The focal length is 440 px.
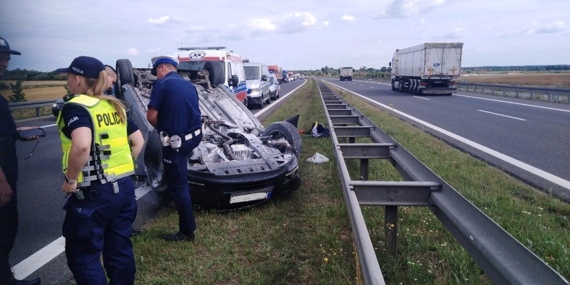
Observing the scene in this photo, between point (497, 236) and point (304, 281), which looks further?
point (304, 281)

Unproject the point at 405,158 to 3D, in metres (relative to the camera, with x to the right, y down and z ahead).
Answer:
(1.16, 0.15, 4.18)

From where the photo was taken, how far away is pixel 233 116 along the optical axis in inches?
295

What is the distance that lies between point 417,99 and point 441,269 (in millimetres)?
22562

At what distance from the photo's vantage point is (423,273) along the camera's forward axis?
3.45 metres

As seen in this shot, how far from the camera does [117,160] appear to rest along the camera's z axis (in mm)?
3057

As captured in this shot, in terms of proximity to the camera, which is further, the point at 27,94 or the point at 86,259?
the point at 86,259

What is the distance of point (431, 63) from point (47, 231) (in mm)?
27144

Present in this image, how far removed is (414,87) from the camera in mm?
30188

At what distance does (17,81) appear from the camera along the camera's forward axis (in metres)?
2.26

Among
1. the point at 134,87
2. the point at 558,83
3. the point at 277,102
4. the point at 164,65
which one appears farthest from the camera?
the point at 558,83

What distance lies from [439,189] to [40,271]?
3476 mm

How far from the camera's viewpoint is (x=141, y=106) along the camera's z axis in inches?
253

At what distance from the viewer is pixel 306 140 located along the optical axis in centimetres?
993

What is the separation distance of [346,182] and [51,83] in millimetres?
2114

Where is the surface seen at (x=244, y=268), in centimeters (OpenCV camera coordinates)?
(-36, 111, 385)

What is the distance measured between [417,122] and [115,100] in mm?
11978

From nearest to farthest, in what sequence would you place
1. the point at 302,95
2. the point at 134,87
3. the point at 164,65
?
the point at 164,65
the point at 134,87
the point at 302,95

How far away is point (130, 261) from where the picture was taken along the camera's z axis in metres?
3.26

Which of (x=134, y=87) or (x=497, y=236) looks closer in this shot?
(x=497, y=236)

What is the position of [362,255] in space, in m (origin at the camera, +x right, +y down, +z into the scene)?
(0.41, 0.60, 2.32)

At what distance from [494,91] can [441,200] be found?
2940 cm

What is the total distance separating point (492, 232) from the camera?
2348mm
